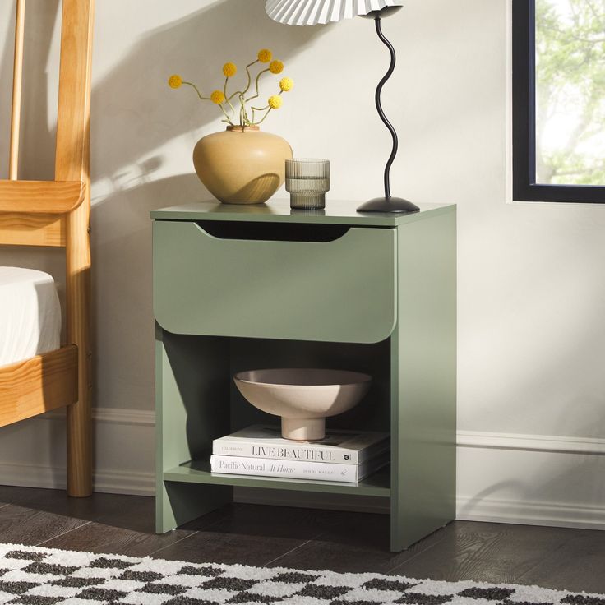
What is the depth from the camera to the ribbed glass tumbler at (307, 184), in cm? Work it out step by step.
Edges: (307, 159), (307, 210)
Physical size parallel to the image plane ≈ 10.7 cm
Size in pixels = 210 − 159 = 51 px
Focal length ≈ 1940 px
Distance = focal length × physical size / size in pixels = 1940 × 10.7 / 51 = 407.0 cm
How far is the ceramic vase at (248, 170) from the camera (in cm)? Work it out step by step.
Edges: (192, 155), (292, 155)
Physical size parallel to the image plane ≈ 22.1 cm
Size in pixels = 292 − 192 = 100 px
Distance = focal length × physical size / size in pixels = 1940 × 22.1 / 100 = 428.7 cm
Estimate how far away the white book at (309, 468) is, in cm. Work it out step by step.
Edges: (210, 465), (386, 464)
Physical size parallel to the image plane ≈ 37.3 cm
Size in pixels = √((386 − 210)² + (465 − 464)²) = 176 px
Distance = focal length × physical size / size in pixels = 1940 × 37.3 / 176 = 411.1 cm
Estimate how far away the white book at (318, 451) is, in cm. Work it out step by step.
Edges: (219, 437), (389, 447)
Physical size parallel to the image plane ≈ 36.4 cm
Size in pixels = √((389 − 219)² + (447 − 437)²) = 170 px
Distance = focal length × physical size / size in pixels = 1940 × 36.4 / 170 = 415.4 cm
